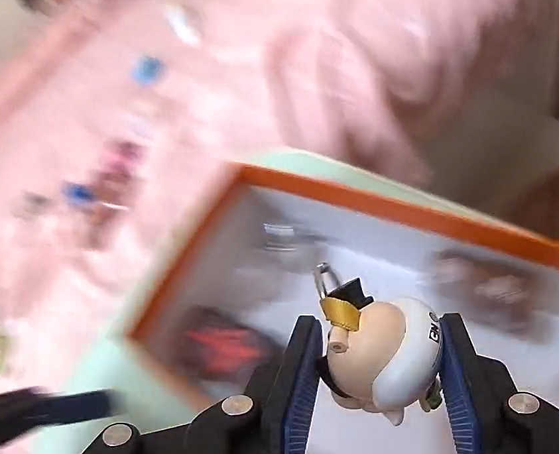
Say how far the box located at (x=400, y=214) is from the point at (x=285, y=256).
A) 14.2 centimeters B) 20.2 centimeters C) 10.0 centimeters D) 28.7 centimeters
C
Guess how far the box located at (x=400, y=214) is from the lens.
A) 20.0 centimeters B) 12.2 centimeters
A
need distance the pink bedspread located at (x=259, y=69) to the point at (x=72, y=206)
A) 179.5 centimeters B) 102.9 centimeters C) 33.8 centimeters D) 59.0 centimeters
C
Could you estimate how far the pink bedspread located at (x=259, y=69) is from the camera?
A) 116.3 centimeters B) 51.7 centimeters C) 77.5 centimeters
B
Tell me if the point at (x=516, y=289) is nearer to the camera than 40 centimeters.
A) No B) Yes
B
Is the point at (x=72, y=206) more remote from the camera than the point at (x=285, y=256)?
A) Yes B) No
A
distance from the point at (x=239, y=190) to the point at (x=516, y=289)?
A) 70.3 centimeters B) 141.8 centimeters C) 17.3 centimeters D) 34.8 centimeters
C
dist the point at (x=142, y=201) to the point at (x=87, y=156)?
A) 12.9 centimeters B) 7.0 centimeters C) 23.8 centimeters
C
